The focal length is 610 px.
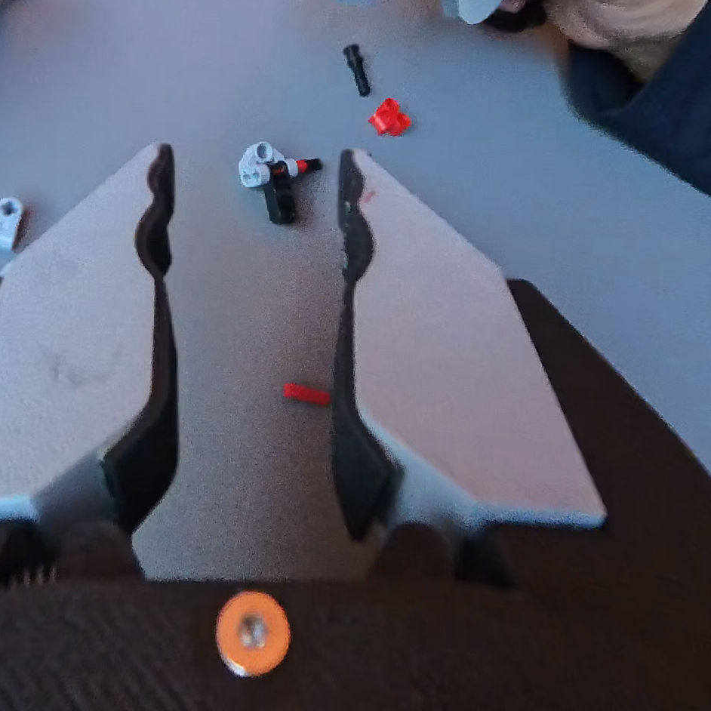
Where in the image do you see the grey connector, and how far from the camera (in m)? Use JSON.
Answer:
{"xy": [4, 223], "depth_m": 0.164}

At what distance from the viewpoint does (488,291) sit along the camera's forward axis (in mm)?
95

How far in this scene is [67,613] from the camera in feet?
0.18

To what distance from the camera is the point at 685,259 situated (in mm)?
329

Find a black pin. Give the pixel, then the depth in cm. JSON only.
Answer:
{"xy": [356, 69], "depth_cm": 25.1}

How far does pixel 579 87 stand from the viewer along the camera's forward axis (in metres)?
0.33

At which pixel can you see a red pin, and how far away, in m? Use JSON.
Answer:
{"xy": [305, 393], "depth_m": 0.205}

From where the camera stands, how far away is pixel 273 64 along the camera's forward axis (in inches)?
9.27

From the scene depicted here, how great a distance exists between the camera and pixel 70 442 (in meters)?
0.07

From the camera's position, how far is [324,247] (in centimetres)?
22.7

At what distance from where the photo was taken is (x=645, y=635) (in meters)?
0.07
